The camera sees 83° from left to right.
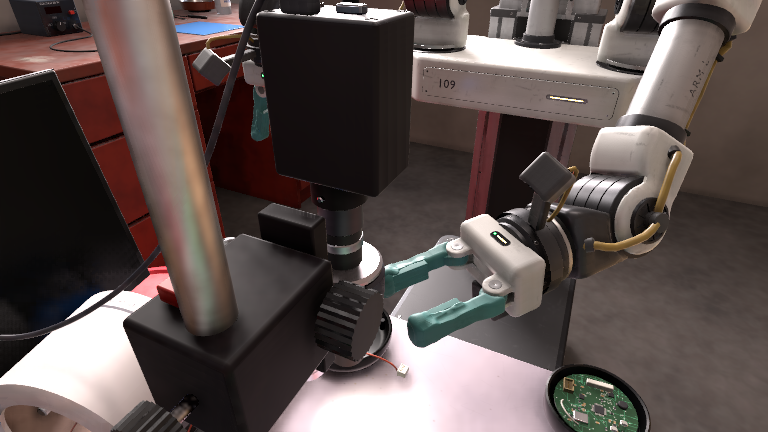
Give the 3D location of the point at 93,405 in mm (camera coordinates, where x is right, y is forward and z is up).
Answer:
(-182, 273, -119)

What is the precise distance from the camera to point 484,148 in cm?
105.8

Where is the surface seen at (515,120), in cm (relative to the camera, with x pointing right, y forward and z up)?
(30.0, 99.4, 21.8)

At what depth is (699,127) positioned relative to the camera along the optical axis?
199.7cm

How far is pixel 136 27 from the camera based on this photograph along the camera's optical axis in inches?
4.16

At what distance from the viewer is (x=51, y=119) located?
1.260ft

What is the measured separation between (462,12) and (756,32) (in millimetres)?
1713

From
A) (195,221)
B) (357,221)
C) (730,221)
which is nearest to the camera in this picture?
(195,221)

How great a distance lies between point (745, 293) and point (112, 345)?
74.56 inches

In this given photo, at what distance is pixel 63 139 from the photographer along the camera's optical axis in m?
0.395

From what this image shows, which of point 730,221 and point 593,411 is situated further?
point 730,221

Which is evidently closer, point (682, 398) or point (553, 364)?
point (553, 364)

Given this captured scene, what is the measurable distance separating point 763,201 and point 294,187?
216.0 cm

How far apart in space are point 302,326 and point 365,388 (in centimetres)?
24.7

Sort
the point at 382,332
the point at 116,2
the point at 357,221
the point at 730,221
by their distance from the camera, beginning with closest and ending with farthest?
the point at 116,2 → the point at 357,221 → the point at 382,332 → the point at 730,221

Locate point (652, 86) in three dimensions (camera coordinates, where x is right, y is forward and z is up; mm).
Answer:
(220, 357, 106)

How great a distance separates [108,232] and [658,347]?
1.448 m

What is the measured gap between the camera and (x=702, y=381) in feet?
3.945

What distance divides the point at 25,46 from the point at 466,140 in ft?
6.474

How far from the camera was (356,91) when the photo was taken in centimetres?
19.3

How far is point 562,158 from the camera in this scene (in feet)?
3.244

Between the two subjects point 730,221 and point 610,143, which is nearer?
point 610,143

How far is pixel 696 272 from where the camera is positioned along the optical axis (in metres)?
1.611
